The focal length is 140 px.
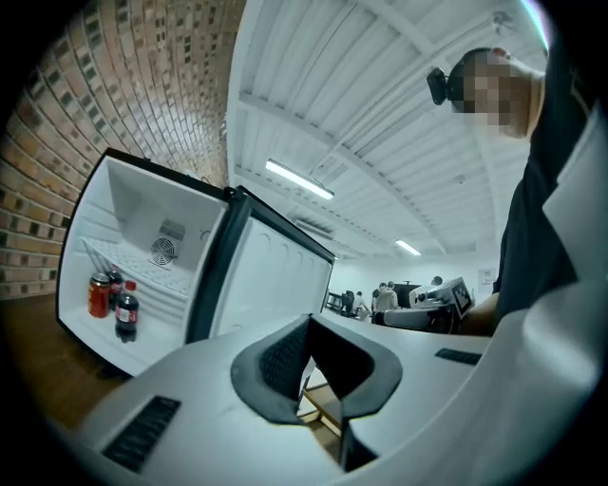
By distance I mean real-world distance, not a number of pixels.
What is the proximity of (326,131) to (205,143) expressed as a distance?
1.50 metres

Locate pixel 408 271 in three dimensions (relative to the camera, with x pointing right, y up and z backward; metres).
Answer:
(3.355, -1.033, -4.050)

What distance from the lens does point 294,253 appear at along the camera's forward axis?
36.1 cm

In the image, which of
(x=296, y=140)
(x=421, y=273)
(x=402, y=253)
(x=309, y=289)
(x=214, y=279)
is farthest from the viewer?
(x=402, y=253)

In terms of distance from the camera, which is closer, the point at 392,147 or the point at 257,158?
the point at 392,147

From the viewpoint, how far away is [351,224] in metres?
4.04

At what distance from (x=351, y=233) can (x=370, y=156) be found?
285.7cm

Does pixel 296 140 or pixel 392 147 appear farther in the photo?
pixel 296 140

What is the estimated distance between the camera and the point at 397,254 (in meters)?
4.50

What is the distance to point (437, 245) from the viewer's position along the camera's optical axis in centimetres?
329.6

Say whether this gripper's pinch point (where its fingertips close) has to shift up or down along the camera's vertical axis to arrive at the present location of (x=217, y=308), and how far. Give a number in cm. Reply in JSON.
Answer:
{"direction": "down", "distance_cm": 6.0}

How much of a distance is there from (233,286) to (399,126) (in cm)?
215.2

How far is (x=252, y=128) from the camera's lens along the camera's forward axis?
1.84m

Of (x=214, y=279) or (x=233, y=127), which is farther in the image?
(x=233, y=127)

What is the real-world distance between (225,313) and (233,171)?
3.14m

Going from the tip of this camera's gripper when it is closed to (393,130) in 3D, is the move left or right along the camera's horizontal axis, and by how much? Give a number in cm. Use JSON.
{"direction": "right", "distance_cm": 106.1}

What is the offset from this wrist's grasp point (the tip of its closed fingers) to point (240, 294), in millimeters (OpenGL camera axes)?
(-129, -49, -132)

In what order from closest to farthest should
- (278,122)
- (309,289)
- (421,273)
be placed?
1. (309,289)
2. (278,122)
3. (421,273)

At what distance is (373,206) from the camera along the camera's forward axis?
2.96 meters

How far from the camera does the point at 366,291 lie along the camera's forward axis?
488.6cm

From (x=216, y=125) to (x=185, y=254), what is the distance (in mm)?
1617

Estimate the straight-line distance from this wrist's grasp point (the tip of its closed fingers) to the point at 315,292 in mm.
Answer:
372

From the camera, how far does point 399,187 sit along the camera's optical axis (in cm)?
219.1

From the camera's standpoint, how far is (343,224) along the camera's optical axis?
393.3 centimetres

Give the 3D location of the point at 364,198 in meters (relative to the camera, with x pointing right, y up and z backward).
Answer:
(1.213, 0.857, -2.822)

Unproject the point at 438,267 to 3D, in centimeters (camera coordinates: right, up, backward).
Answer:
(394.4, -83.0, -334.4)

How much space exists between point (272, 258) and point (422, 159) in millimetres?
2399
